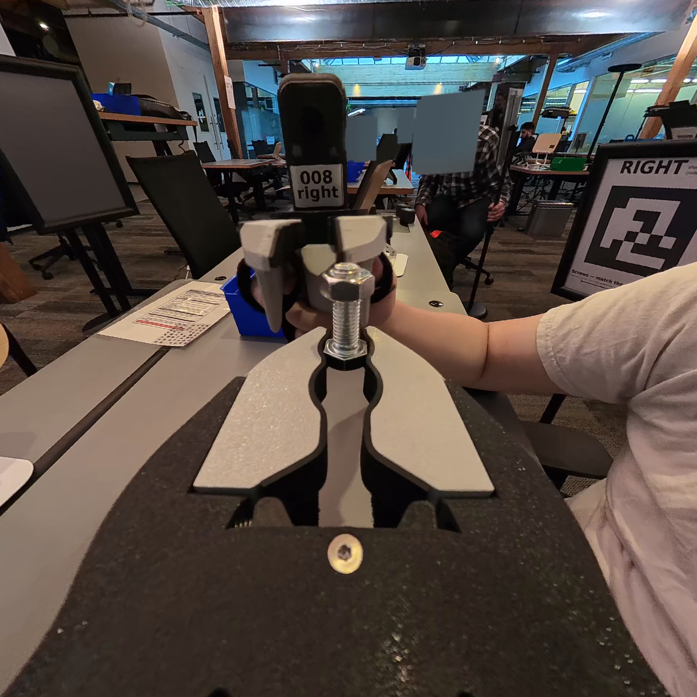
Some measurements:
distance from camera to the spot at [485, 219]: 171 cm
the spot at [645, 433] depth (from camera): 28 cm
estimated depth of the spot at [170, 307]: 67 cm
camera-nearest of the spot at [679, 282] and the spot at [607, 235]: The spot at [679, 282]
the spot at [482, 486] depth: 6 cm
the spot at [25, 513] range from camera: 30 cm
